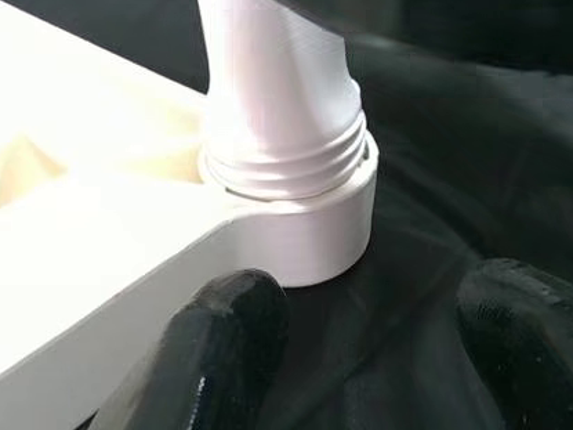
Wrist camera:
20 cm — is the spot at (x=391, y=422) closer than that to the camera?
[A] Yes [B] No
[A] Yes
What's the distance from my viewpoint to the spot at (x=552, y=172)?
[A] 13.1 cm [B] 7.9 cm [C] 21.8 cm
[C] 21.8 cm
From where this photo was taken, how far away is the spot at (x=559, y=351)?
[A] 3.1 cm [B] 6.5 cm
[B] 6.5 cm
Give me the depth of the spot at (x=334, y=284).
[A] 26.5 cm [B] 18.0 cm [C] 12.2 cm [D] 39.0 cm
[B] 18.0 cm
